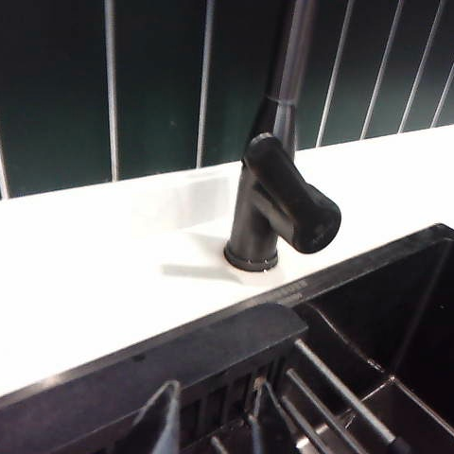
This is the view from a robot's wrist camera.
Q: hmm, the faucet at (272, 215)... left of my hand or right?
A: Right.
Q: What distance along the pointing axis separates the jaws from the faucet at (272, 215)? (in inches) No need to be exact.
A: About 8 in.
